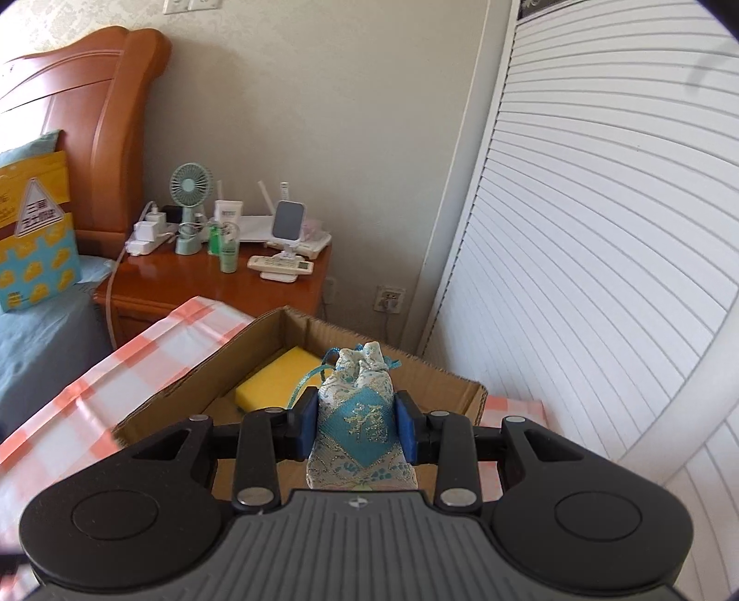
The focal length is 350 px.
Prompt: Check which of pixel (433,219) and pixel (428,418) is farther from the camera.
Response: pixel (433,219)

Prompt: Say how much deeper pixel (245,36) sits than pixel (614,523). Give it in cm.
Response: ~56.9 cm

Prompt: How much further from the lens than pixel (529,127) is pixel (173,166)? Give it in cm.
Response: ~27.6 cm

Prompt: Depth of pixel (357,38) from the viewer? Give it in cm.
Response: ~63.1 cm

Prompt: Compute the norm of the vector from pixel (529,127) to pixel (428,418). Give it in cm.
Response: ~64.4 cm

Prompt: how far away is pixel (357,38) from pixel (173,166)
Give it in cm.
Response: ~59.7 cm

